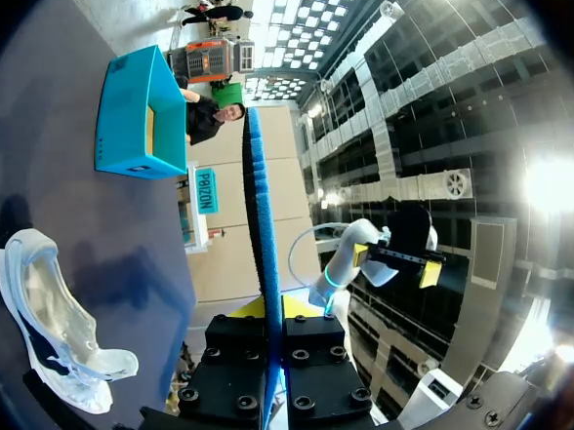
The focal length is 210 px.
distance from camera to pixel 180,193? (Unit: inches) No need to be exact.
about 66 in
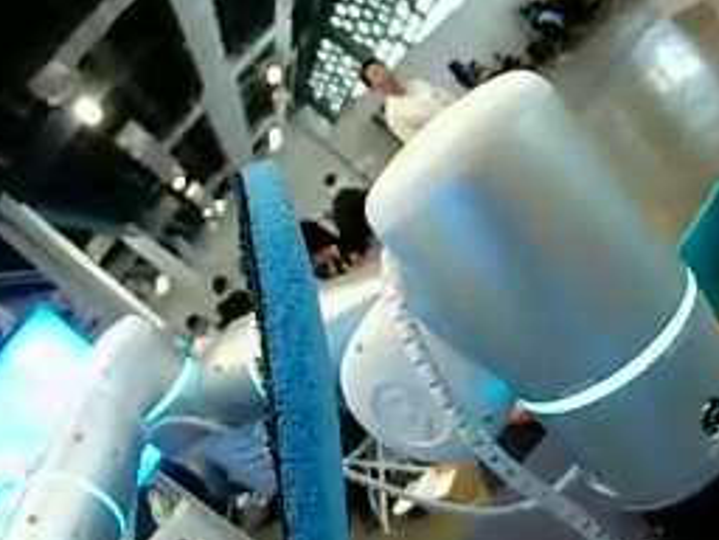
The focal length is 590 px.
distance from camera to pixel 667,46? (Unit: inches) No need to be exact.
about 186 in
